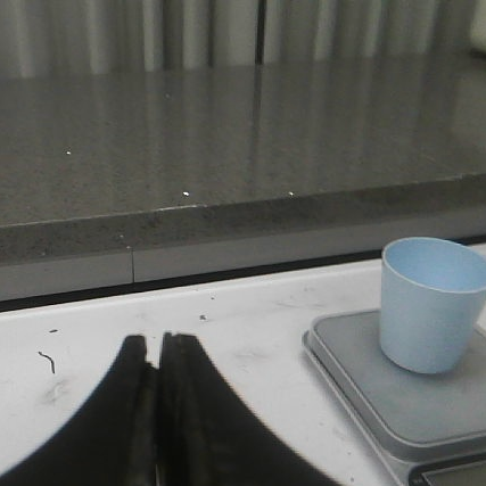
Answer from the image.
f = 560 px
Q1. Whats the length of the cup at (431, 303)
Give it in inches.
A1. 4.1 inches

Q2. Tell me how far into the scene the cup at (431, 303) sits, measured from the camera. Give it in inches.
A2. 15.1 inches

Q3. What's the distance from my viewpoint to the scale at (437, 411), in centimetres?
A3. 39.2 centimetres

